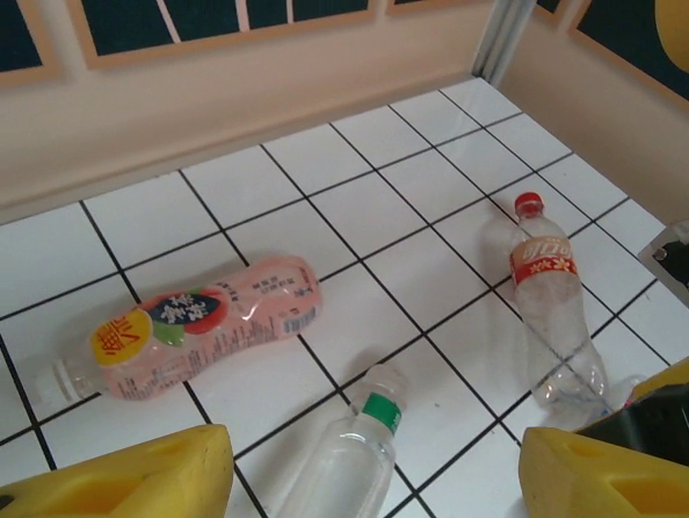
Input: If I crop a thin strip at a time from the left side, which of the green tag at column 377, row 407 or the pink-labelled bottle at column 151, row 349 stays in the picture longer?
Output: the green tag
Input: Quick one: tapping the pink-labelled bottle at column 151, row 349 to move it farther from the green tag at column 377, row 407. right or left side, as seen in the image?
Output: right
